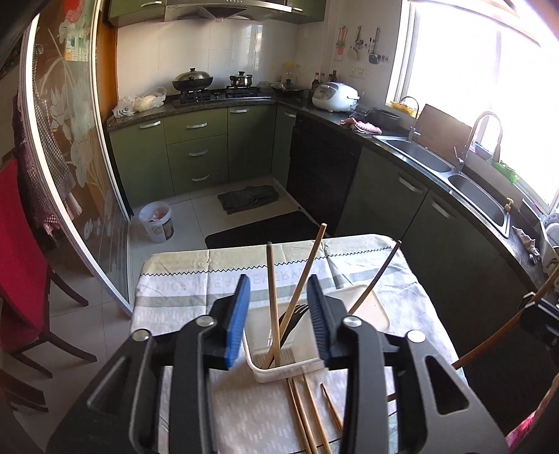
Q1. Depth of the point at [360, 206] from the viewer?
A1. 1.09 metres.

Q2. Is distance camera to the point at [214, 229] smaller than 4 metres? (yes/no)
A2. yes

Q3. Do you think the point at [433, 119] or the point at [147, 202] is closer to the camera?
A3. The point at [433, 119] is closest.

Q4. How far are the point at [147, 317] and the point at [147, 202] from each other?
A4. The distance is about 1.49 metres.

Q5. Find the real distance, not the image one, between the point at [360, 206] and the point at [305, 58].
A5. About 1.61 metres apart.

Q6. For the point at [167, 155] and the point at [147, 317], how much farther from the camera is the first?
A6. My estimate is 1.04 metres.

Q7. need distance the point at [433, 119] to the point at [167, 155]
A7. ~1.81 metres

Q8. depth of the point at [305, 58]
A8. Approximately 1.58 metres.

